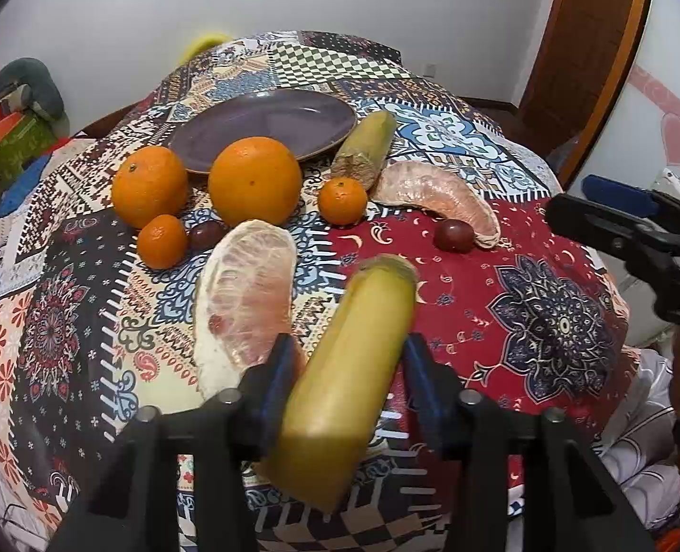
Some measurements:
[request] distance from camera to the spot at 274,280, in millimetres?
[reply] Maybe 153mm.
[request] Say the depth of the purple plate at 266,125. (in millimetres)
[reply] 281mm from the camera.
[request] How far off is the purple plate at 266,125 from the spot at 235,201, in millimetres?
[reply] 165mm
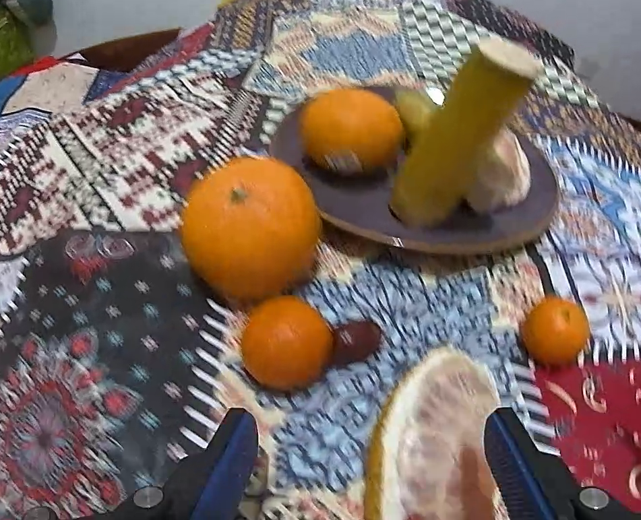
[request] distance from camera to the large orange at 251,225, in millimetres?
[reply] Maybe 172mm.
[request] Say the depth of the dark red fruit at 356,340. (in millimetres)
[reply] 175mm from the camera.
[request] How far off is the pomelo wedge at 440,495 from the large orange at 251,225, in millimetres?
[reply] 127mm
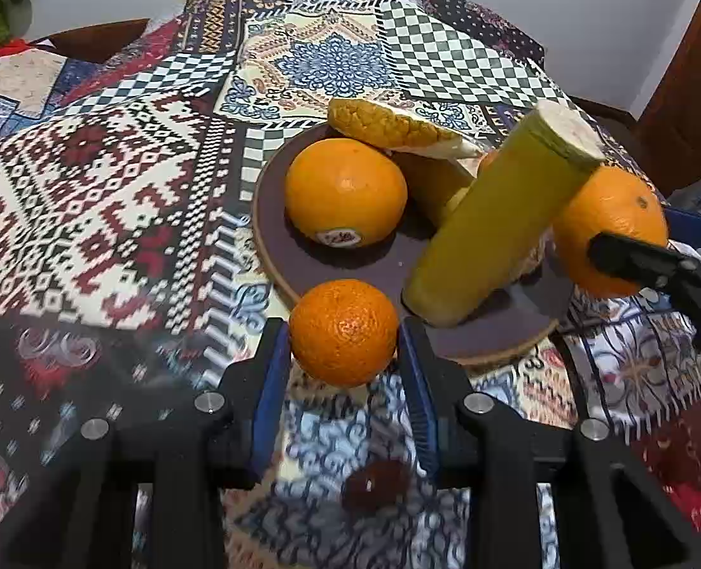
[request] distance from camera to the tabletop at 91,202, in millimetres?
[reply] Maybe 183mm.
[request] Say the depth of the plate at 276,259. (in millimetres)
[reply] 182mm from the camera.
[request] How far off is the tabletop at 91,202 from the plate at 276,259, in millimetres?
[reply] 116mm
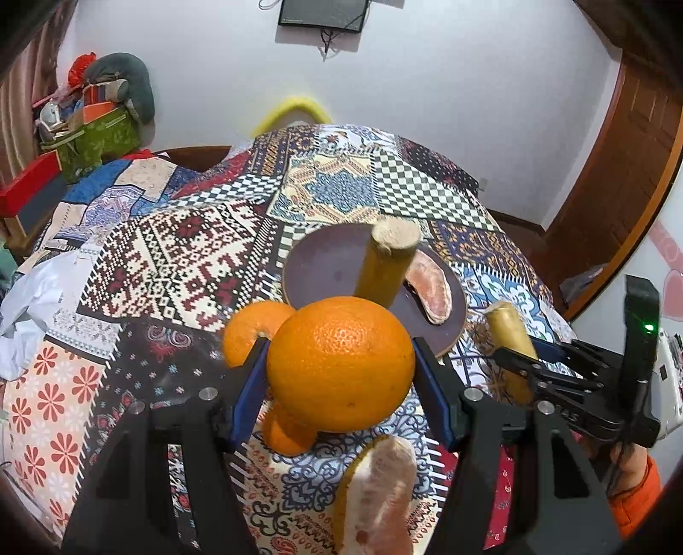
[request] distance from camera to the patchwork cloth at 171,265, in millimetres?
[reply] Maybe 229mm.
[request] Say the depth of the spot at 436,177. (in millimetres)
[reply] 572mm from the camera.
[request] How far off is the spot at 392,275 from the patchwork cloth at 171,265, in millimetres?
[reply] 217mm
